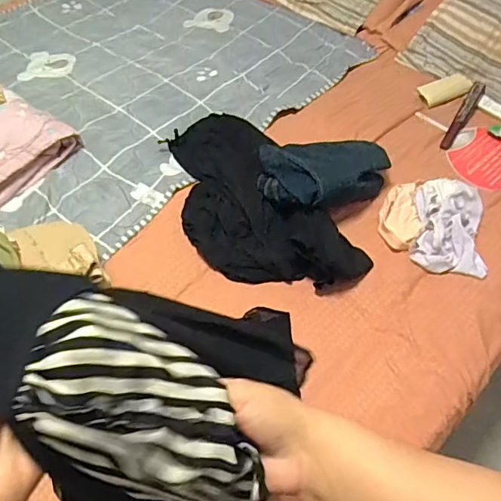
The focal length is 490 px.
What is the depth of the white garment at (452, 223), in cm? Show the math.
Opposite edges: (446, 178), (446, 273)
Real size ≈ 20.5 cm
Size in pixels = 273 − 178 = 95 px
Depth = focal length × real size / size in pixels = 490 × 20.5 / 95 = 105.7 cm
